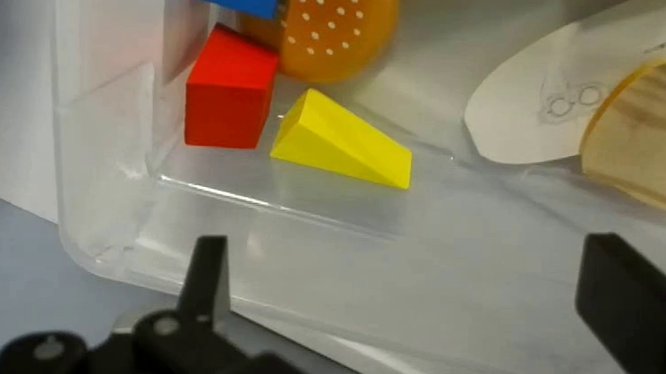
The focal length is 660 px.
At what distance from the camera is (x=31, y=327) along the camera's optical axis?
37.6 cm

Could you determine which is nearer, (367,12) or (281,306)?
(367,12)

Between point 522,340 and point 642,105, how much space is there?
6.89 inches

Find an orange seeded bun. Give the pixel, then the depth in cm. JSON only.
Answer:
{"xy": [339, 18], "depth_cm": 27.3}

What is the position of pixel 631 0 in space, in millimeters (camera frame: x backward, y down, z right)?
(-277, -76, 121)

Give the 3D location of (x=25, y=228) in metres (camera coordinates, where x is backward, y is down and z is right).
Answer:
(-0.419, 0.027, -0.202)

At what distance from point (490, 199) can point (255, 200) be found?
13.0 centimetres

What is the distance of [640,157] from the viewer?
0.30 meters

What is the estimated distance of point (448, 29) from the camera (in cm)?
29.8

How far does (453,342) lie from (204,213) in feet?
0.58

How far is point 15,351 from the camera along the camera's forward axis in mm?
103

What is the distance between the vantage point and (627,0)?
0.28 meters

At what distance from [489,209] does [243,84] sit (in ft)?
0.51

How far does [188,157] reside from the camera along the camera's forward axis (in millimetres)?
368

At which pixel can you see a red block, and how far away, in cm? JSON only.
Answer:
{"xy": [228, 89], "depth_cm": 26.8}

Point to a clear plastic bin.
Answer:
(103, 29)

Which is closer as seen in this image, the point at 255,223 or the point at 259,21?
the point at 259,21

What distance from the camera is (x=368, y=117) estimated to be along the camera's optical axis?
329 mm

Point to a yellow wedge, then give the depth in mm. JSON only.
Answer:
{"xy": [339, 141], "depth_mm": 300}

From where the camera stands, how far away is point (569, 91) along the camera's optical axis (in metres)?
0.30

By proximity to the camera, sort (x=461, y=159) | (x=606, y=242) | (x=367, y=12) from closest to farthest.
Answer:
(x=606, y=242), (x=367, y=12), (x=461, y=159)
